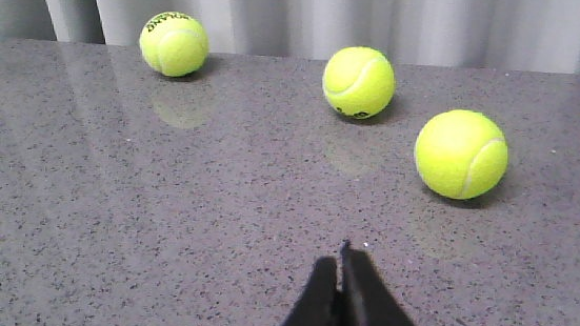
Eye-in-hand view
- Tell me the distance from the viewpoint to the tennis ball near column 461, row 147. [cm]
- around 36.0 centimeters
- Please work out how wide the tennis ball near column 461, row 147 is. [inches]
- around 2.5 inches
